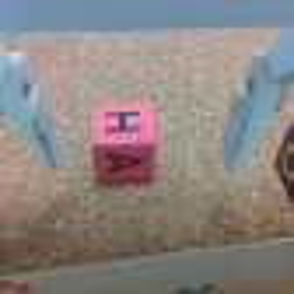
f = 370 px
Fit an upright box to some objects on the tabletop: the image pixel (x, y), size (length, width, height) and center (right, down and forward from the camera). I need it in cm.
pink letter cube: [124, 138], [7.5, 3.7, 3.8], [-1.7, -1.7, 23.9] cm

